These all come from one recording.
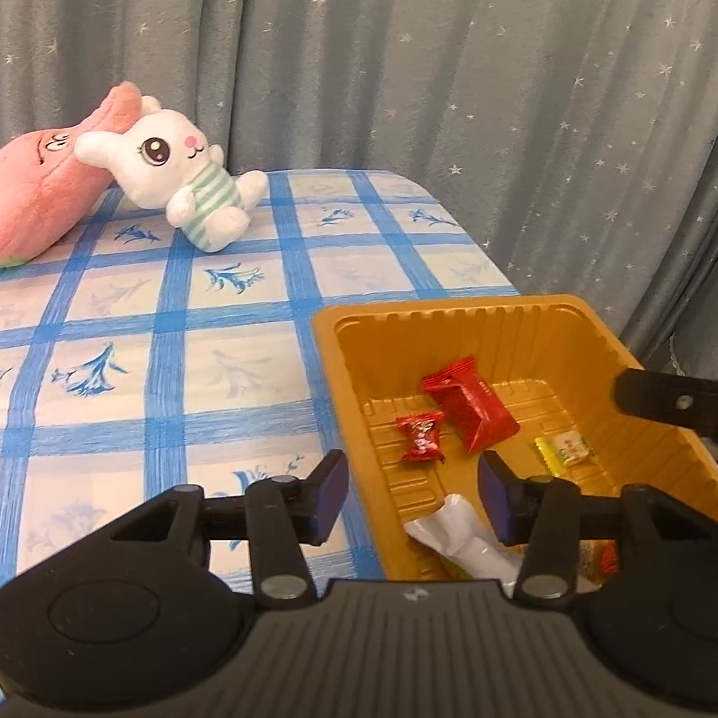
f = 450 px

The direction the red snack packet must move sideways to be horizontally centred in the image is left.
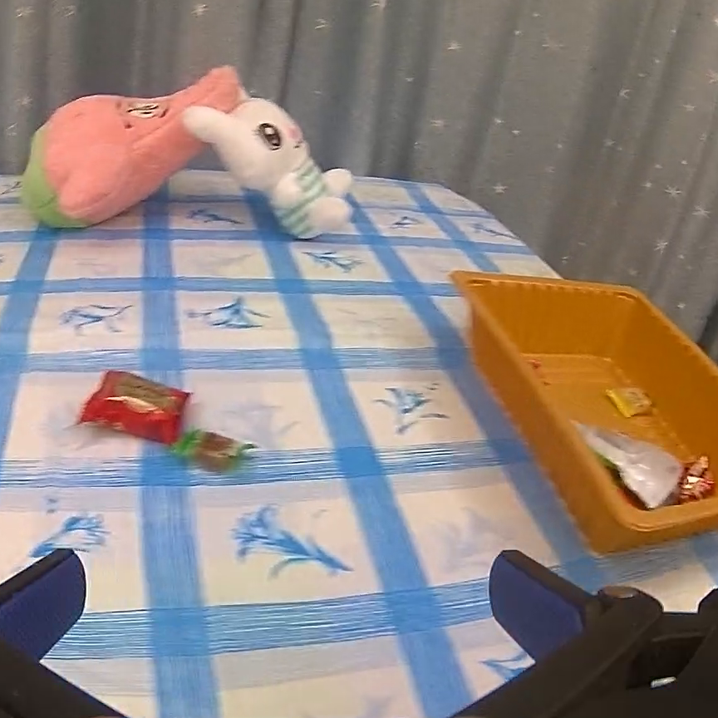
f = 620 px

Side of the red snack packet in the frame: left.
